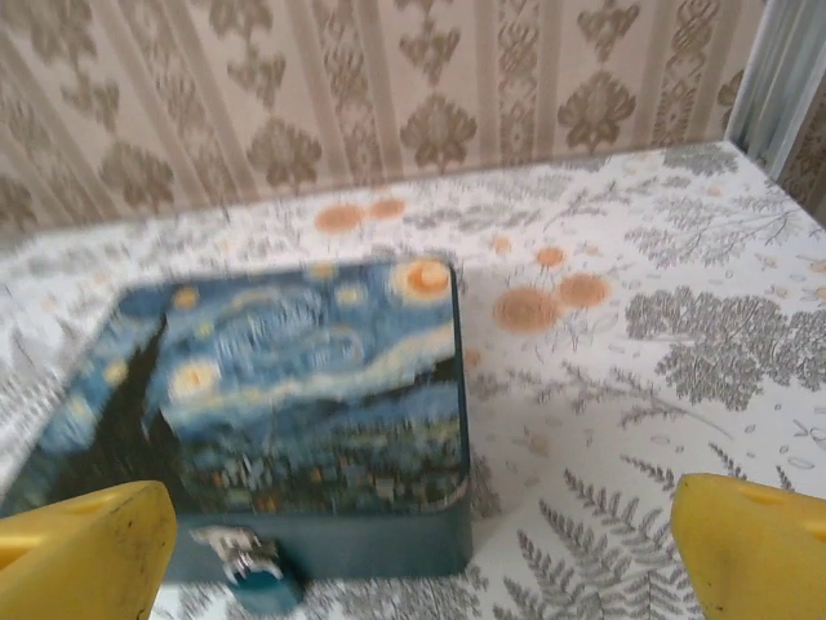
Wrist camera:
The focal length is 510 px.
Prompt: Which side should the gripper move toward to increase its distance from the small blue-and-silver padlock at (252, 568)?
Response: Right.

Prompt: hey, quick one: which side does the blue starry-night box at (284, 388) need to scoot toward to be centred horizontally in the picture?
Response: Right.

